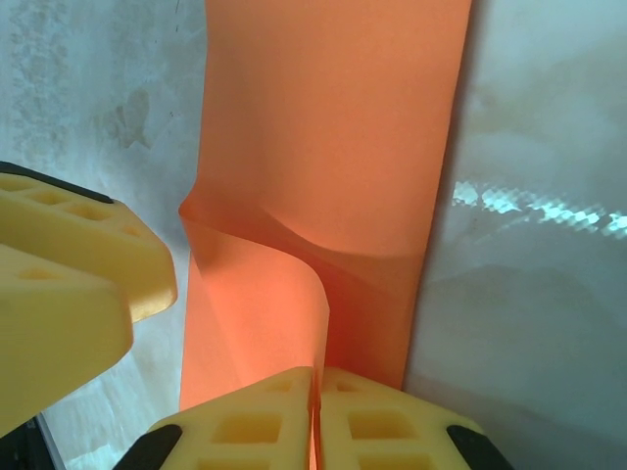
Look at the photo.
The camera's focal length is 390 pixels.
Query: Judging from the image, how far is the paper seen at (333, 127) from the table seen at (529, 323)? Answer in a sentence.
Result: The distance separating the paper seen at (333, 127) and the table seen at (529, 323) is roughly 6.0 centimeters.
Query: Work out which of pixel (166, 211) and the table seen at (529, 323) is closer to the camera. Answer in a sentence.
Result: Between pixel (166, 211) and the table seen at (529, 323), the one that comes first in depth is the table seen at (529, 323).
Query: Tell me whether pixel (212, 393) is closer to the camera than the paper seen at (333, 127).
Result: no
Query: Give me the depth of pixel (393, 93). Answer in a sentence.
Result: The distance between the lens and pixel (393, 93) is 8.3 centimeters.
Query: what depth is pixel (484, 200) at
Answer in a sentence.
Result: In this image, the depth of pixel (484, 200) is roughly 7.1 centimeters.
